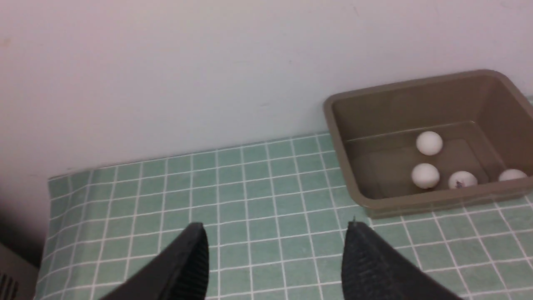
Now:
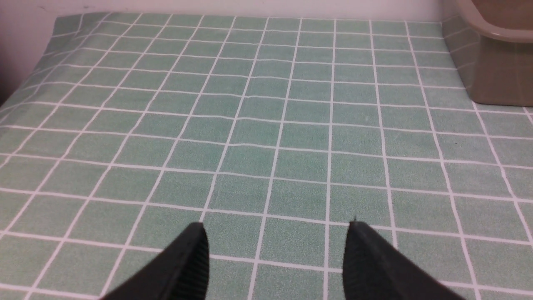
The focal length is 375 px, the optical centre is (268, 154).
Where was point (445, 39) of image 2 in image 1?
[347, 154]
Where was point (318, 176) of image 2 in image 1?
out of view
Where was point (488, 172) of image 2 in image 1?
hidden
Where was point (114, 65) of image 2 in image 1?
[116, 235]
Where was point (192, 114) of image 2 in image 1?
hidden
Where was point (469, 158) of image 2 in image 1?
hidden
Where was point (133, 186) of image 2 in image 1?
out of view
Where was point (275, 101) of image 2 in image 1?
[239, 247]
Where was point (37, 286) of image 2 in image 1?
out of view
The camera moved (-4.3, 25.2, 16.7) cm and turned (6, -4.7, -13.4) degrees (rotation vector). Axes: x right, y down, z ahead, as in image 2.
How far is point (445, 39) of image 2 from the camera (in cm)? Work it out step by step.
In image 1: (347, 154)
Lens distortion: small
With the camera's turn undone = (347, 154) rotated by (-6, 4.7, 13.4) degrees = (373, 216)
Shift in y = 216 − 39 = 177 px
Pixels from centre = 216 − 154 = 62 px
Depth = (focal length × move down − pixels from centre × move ahead) ÷ shift = (375 × 25.2 − 62 × 16.7) ÷ 177 = (9450 − 1035.4) ÷ 177 = 8414.6 ÷ 177 = 47.5 cm
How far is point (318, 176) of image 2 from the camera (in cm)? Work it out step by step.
In image 1: out of view, so can't triangulate
Depth by eye ≈ 32.0 cm
